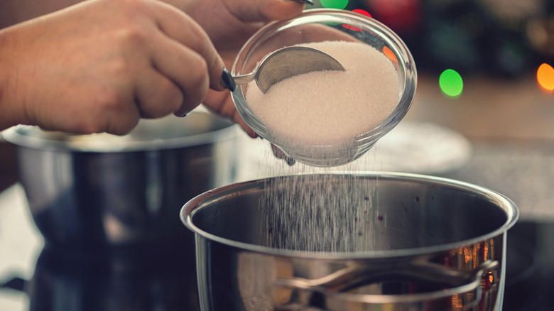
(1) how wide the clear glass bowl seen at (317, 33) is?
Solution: ~11.7 centimeters
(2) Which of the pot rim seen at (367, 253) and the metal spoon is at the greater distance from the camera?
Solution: The metal spoon
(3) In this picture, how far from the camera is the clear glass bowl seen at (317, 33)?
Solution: ~55.3 centimeters
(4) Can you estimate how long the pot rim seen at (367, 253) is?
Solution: ~16.7 centimeters
